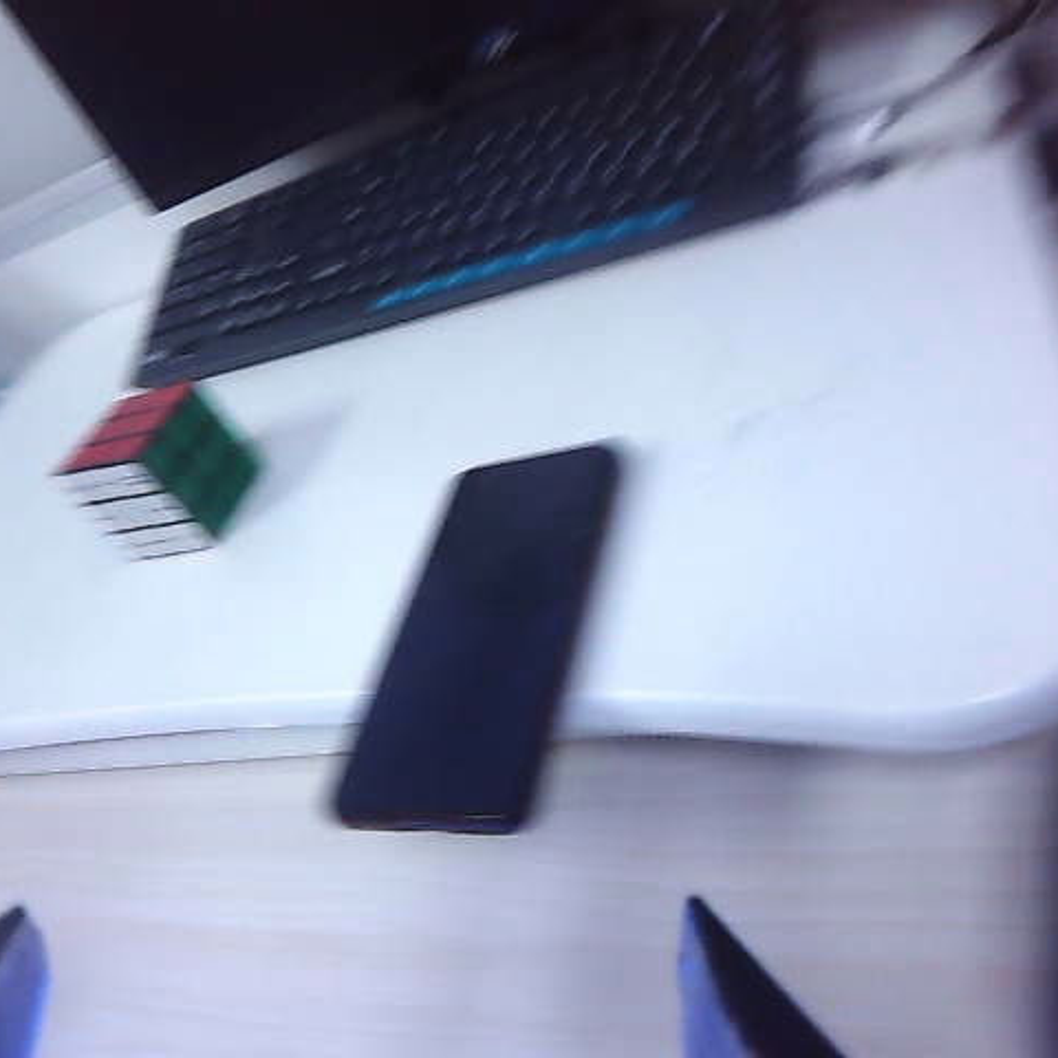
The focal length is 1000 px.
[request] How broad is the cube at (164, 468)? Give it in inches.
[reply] 2.9 inches
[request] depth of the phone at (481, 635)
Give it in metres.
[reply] 0.320 metres
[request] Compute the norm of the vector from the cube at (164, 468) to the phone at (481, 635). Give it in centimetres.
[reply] 19.9 centimetres
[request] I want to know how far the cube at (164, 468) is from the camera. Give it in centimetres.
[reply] 44.8 centimetres
